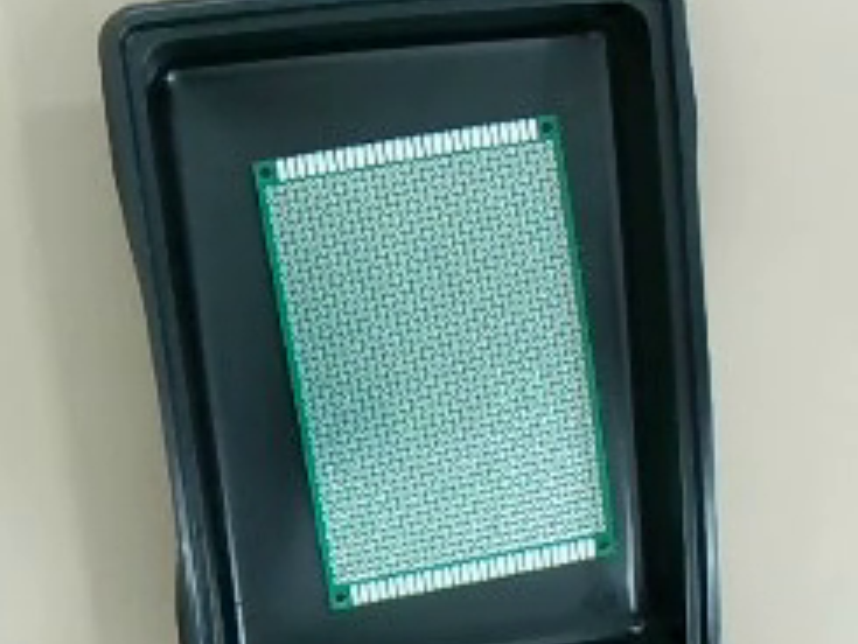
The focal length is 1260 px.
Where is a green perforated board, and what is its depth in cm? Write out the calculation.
Position in the image: (418, 250)
Edge pixels: (404, 137), (478, 578)
Size in pixels = sqrt((478 - 404)^2 + (578 - 137)^2) = 447 px
Physical size: about 11.9 cm
Distance = focal length * physical size / size in pixels = 1260 * 11.9 / 447 = 33.5 cm
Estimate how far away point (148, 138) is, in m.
0.28
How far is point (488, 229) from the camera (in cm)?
31.8
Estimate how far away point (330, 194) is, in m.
0.32
